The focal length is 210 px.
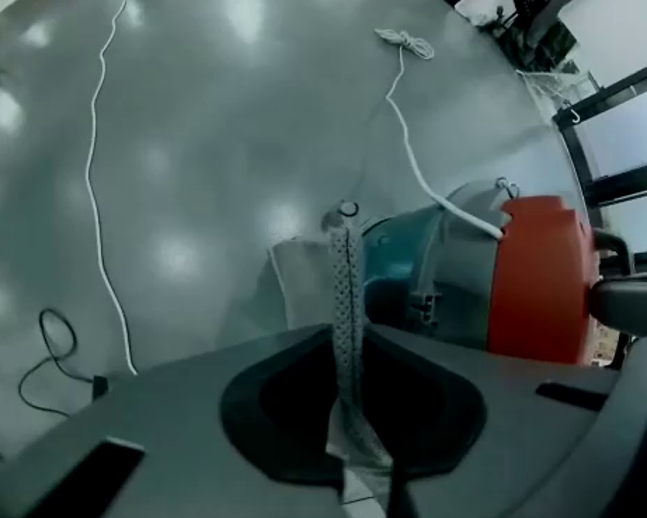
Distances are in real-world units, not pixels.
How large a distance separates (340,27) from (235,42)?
406 millimetres

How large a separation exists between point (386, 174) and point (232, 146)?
1.326 ft

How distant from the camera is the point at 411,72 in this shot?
1.905 ft

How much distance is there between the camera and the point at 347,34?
514 millimetres

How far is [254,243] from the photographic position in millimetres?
450

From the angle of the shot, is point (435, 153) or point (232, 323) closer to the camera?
point (232, 323)

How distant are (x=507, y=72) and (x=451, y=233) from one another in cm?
194.4

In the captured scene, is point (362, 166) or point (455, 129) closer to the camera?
point (362, 166)

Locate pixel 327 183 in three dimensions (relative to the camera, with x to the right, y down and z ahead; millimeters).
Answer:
(8, -183, 492)

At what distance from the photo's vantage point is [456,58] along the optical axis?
0.678m

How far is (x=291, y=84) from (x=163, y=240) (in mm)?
508

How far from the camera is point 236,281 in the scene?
1.445 ft

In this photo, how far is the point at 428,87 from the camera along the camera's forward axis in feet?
1.968

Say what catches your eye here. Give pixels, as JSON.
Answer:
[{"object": "white cable", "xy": [93, 131]}]

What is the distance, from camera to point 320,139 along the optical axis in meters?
0.488

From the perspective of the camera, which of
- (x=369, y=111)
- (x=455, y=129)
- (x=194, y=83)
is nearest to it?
(x=194, y=83)

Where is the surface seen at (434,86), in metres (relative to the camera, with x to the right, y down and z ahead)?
(0.439, -0.684, 0.609)

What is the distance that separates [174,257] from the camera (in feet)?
1.338
